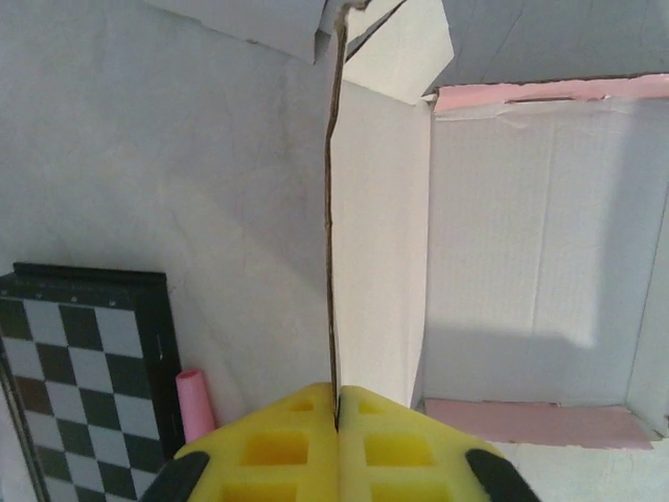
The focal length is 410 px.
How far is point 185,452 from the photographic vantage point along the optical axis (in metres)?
0.065

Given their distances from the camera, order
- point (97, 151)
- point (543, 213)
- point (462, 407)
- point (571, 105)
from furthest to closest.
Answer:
point (97, 151), point (462, 407), point (543, 213), point (571, 105)

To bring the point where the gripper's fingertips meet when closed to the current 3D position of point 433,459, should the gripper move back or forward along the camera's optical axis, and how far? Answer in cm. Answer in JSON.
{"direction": "back", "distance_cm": 2.9}

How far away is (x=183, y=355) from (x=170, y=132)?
0.632 feet

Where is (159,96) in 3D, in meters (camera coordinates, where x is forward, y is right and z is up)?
(0.301, -0.126, 0.115)

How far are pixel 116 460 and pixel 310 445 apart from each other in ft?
1.302

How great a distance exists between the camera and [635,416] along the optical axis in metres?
0.258

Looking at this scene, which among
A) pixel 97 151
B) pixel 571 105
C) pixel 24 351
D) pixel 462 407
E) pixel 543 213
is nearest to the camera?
pixel 571 105

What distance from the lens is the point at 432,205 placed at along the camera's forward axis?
254mm

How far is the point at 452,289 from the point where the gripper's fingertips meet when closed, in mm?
189

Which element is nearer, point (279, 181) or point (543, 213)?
point (543, 213)

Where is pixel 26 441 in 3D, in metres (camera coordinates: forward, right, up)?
(0.410, -0.305, -0.191)

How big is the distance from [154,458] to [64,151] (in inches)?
10.85

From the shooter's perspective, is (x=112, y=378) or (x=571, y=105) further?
(x=112, y=378)

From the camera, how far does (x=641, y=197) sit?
0.228m

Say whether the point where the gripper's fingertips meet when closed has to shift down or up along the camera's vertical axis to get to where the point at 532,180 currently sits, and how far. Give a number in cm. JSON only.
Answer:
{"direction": "up", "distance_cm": 7.8}

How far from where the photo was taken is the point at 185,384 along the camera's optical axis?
349mm

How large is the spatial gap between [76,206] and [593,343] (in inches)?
16.23

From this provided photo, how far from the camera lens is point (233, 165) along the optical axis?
0.299 m

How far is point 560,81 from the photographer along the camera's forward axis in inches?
8.07

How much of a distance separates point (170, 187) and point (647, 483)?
398 mm

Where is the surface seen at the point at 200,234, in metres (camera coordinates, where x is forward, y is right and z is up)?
(0.325, -0.103, 0.014)

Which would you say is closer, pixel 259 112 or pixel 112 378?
pixel 259 112

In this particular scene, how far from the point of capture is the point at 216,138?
0.974 feet

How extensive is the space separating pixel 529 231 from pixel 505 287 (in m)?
0.037

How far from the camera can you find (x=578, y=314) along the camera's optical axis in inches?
10.08

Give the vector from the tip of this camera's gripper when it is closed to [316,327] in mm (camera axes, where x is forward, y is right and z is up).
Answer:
(224, -12, -23)
